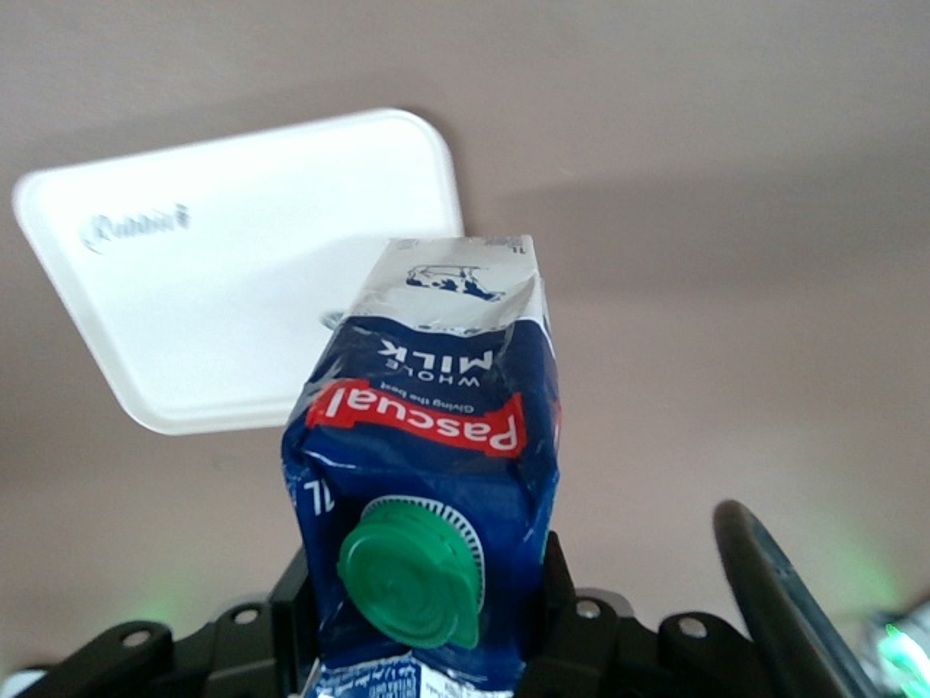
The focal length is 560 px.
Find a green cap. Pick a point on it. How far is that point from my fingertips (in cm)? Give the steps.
Where the fingertips would meet: at (431, 556), depth ≈ 16.4 cm
Green cap: at (409, 567), depth ≈ 11.2 cm
Forward = object depth - fingertip depth = 11.2 - 16.4 = -5.2 cm
Right of the fingertips ≈ -0.1 cm
Down from the fingertips ≈ -1.7 cm
Total distance = sqrt(forward^2 + right^2 + down^2) = sqrt((-5.2)^2 + (-0.1)^2 + (-1.7)^2) = 5.5 cm
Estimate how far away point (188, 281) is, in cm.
40.8
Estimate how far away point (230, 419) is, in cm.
46.9
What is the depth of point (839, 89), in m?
0.32
